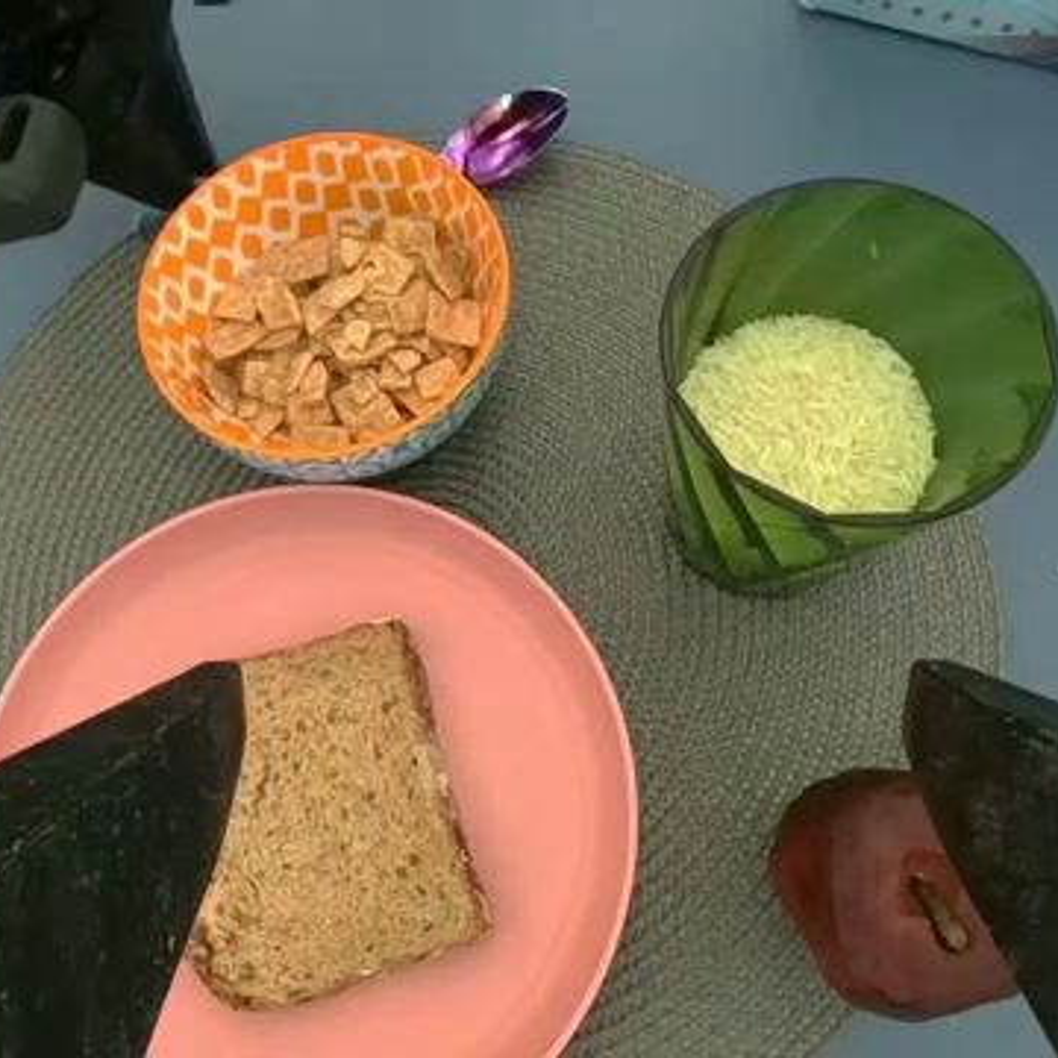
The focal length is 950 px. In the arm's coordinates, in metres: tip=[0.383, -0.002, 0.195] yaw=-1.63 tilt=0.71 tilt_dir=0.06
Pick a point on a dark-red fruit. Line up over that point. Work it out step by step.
Dark-red fruit: pixel (889, 900)
Going straight down, the gripper lands at: (579, 809)
Error right in the picture ≈ 0.070 m
Error up in the picture ≈ -0.024 m
Picture right, in the arm's axes = (cos(yaw), sin(yaw)) = (cos(-1.63), sin(-1.63)) = (-0.059, -0.998)
Picture up, in the arm's axes = (-sin(yaw), cos(yaw)) = (0.998, -0.059)
Move = error right × picture right + error up × picture up = 0.070 × (-0.059, -0.998) + (-0.024) × (0.998, -0.059) = (-0.028, -0.068) m
Goal = tip + move = (0.383, -0.002) + (-0.028, -0.068) = (0.355, -0.070) m
Length of the move = √((-0.028)² + (-0.068)²) = 0.074 m
Already lined up (within 0.02 m)? 0.074 ≥ 0.02, so no
